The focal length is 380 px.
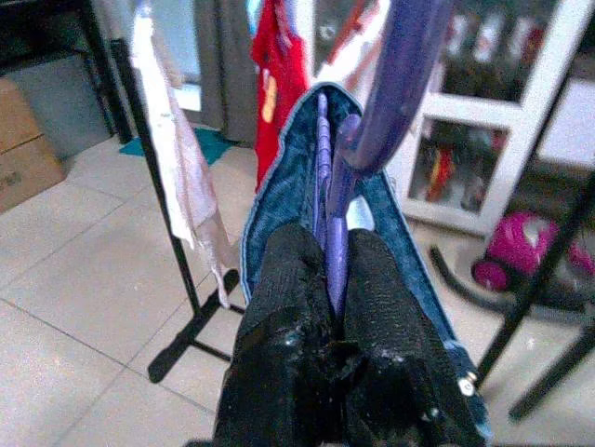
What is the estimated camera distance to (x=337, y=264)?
0.248 feet

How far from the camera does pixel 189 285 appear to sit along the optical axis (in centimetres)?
91.5

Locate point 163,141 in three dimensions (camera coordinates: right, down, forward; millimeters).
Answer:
(-158, -90, 447)

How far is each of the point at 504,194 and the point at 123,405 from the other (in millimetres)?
1126

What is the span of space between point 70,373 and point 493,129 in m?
1.237

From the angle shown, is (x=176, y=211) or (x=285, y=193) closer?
(x=285, y=193)

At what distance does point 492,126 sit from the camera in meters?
1.002

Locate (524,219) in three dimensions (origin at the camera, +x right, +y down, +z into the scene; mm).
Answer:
(627, 6, 1035)

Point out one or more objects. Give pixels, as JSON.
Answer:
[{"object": "purple hanger", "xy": [346, 178]}]

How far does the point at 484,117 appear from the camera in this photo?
99.7 cm

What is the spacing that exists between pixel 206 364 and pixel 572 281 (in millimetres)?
934

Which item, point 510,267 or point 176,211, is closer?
point 176,211

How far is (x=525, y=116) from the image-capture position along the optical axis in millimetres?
953

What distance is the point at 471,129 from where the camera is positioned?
1067 mm

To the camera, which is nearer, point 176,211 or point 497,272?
point 176,211

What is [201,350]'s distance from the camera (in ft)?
3.032

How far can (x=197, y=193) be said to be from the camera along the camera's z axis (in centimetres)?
52.2

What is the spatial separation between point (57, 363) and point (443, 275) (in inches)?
40.38
